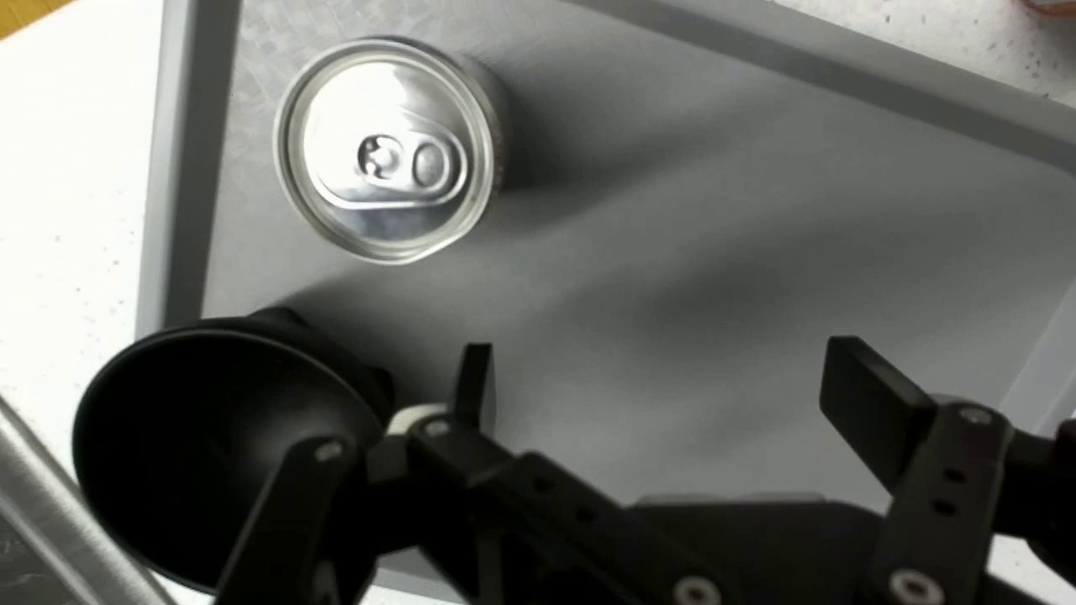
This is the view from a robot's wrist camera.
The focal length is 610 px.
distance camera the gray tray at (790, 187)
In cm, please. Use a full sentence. The distance from the camera to the gray tray at (790, 187) is 26.2 cm.
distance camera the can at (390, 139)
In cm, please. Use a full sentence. The distance from the camera to the can at (390, 139) is 15.2 cm.
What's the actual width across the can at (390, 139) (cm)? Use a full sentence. The width across the can at (390, 139) works out to 5.8 cm.
